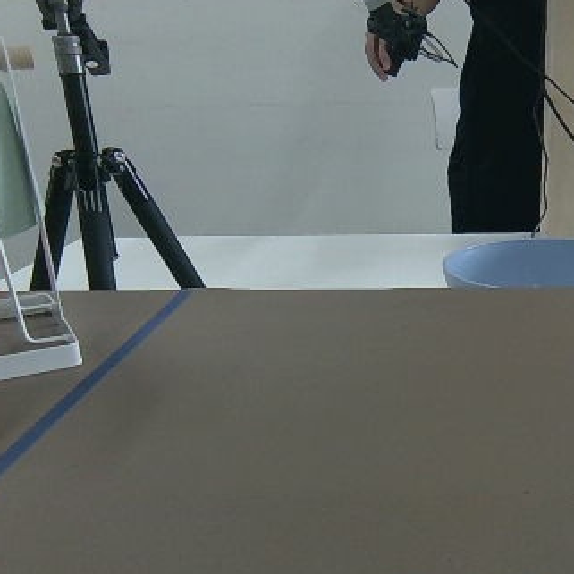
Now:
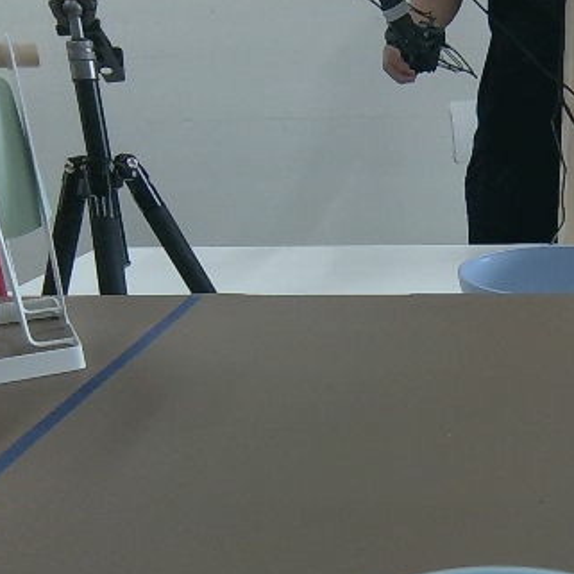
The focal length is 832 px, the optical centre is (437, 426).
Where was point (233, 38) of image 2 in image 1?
[213, 24]
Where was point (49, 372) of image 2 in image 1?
[47, 369]
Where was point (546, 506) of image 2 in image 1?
[531, 497]
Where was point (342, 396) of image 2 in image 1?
[334, 391]
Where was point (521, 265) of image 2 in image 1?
[504, 258]
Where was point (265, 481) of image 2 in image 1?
[263, 475]
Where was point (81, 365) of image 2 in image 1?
[78, 362]
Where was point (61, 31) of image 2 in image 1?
[47, 25]
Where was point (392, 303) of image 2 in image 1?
[379, 297]
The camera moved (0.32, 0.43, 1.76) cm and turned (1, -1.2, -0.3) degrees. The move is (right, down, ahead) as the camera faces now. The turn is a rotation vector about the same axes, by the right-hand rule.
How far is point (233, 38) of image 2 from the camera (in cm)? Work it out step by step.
Match in image 1: (213, 24)
Lens distortion: small
With the camera's turn undone = (213, 24) rotated by (-1, 1.2, 0.3) degrees = (235, 43)
Shift in y = 43 − 38 = 5 px, too small to triangulate
Depth ≈ 226.5 cm
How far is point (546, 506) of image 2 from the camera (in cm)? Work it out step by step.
Match in image 1: (531, 497)
Lens distortion: small
With the camera's turn undone = (531, 497) rotated by (-1, 1.2, 0.3) degrees = (548, 512)
Shift in y = 512 − 506 = 6 px, too small to triangulate
Depth ≈ 32.9 cm
